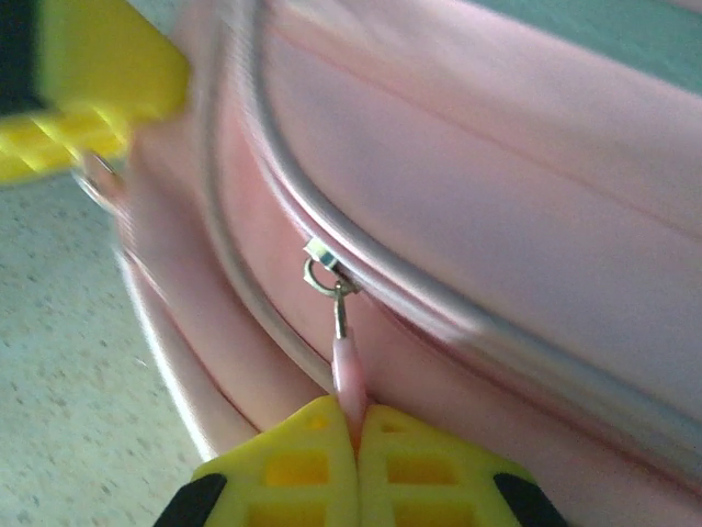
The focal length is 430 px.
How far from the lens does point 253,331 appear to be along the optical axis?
11.5 centimetres

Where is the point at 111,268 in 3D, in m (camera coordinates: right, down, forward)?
(-0.121, 0.000, 0.213)

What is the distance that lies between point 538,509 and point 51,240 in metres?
0.256

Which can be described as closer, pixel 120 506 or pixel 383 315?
pixel 383 315

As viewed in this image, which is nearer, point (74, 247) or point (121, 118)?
point (121, 118)

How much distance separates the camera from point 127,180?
0.392 feet

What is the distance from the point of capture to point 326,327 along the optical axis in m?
0.109

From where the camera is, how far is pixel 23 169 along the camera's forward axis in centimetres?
11.2

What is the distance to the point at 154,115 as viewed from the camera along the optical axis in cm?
11.1

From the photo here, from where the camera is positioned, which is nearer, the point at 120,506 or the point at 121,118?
the point at 121,118

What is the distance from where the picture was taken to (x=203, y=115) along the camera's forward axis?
11.8 centimetres

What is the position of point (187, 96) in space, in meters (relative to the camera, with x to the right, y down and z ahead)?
(-0.046, -0.047, 0.117)

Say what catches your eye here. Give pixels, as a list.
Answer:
- metal slider (321,258)

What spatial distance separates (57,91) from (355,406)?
8.9 centimetres

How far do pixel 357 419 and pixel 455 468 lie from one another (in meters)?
0.022

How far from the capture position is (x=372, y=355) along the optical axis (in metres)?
0.102

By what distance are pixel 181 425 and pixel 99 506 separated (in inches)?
2.12

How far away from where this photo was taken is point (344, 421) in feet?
0.266
